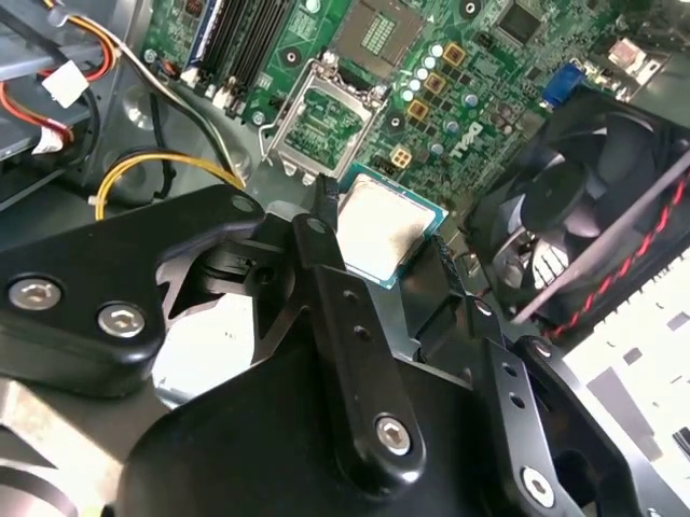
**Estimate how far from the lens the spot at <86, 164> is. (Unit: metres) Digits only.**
0.303

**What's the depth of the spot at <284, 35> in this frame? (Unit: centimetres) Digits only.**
25.0

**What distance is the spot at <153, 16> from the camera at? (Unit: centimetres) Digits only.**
24.7

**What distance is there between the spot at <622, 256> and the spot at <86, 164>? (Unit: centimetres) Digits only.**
32.9

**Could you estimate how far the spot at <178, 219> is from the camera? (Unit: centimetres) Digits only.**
9.0

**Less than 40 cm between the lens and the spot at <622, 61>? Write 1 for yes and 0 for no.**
1

